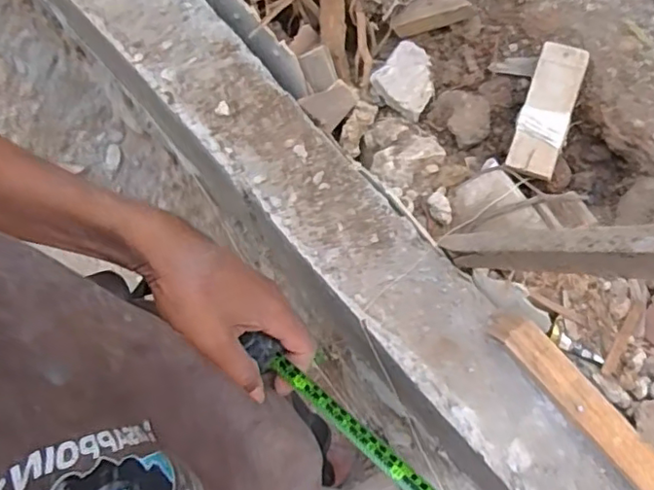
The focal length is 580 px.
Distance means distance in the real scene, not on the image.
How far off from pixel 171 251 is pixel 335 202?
1.189 ft

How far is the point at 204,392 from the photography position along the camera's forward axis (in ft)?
1.16

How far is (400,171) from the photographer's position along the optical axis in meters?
0.76

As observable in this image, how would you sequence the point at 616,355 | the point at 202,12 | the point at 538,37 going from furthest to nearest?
1. the point at 202,12
2. the point at 538,37
3. the point at 616,355

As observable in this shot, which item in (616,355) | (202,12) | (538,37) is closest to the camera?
(616,355)

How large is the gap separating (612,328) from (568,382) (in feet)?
0.34

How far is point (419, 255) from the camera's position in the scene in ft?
2.30

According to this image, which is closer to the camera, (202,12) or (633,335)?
(633,335)

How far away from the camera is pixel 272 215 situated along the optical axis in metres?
0.75

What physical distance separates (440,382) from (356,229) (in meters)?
0.21

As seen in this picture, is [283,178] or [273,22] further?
[273,22]

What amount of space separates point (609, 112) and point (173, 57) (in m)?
0.58

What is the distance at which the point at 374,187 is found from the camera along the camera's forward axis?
0.74 m

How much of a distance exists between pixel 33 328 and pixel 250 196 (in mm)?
527

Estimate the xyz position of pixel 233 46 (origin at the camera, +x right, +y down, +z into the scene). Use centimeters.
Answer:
(-11.7, -27.1, 83.7)

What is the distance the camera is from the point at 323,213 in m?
0.74

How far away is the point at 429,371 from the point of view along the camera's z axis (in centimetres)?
65.3

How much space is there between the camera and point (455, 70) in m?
0.79

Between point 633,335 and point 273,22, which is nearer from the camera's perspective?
point 633,335

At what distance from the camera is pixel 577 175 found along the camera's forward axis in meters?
0.75

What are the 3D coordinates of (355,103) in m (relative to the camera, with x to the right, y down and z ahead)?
(0.049, -0.200, 0.831)

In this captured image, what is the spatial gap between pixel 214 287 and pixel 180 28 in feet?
1.87

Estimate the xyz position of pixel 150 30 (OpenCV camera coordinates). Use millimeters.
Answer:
(-230, -296, 869)
